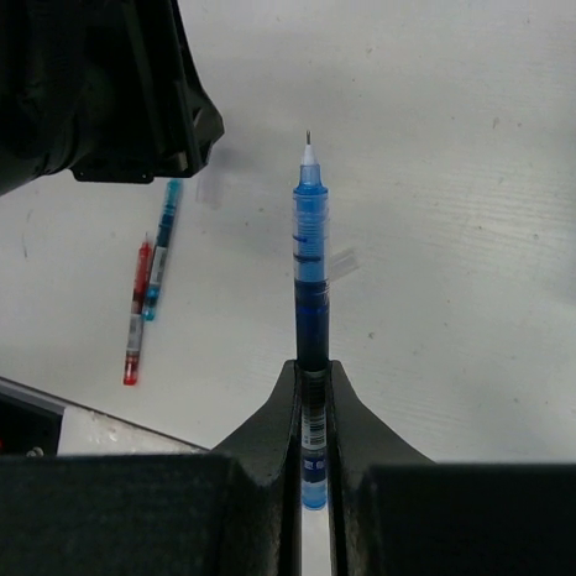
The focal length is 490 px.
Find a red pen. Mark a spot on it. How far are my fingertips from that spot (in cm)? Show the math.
Where the fingertips would meet: at (316, 363), depth: about 14.9 cm
Red pen: at (142, 271), depth: about 38.7 cm
Forward = object depth - fingertip depth = 38.7 - 14.9 = 23.8 cm
Right of the fingertips: about -14.1 cm
Down from the fingertips: about -4.4 cm
Straight-line distance = sqrt(forward^2 + right^2 + down^2) = sqrt(23.8^2 + (-14.1)^2 + (-4.4)^2) = 28.0 cm
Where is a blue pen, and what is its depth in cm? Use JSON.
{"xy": [147, 314], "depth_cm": 38.4}
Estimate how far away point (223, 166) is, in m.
0.370
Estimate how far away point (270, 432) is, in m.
0.091
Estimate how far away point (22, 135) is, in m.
0.168
